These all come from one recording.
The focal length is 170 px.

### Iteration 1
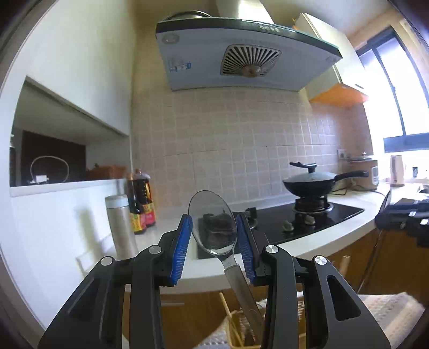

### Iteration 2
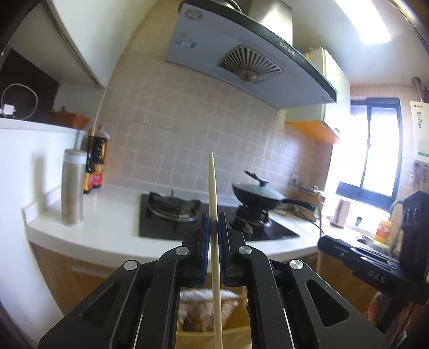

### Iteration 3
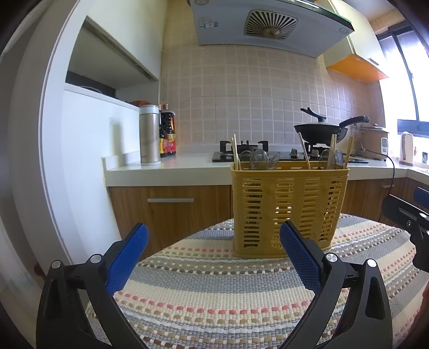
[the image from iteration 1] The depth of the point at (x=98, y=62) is four hundred twenty-three millimetres.
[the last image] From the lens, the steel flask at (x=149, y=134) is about four hundred ninety-four millimetres away.
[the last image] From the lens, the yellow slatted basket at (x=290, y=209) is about two hundred eleven millimetres away.
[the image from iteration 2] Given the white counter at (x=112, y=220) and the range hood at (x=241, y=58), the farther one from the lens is the range hood.
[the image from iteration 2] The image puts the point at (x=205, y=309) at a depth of two hundred eighteen millimetres.
